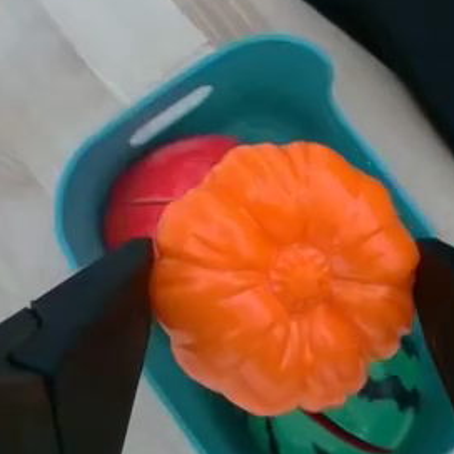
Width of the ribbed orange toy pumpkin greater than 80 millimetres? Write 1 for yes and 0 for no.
0
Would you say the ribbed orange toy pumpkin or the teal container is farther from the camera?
the teal container
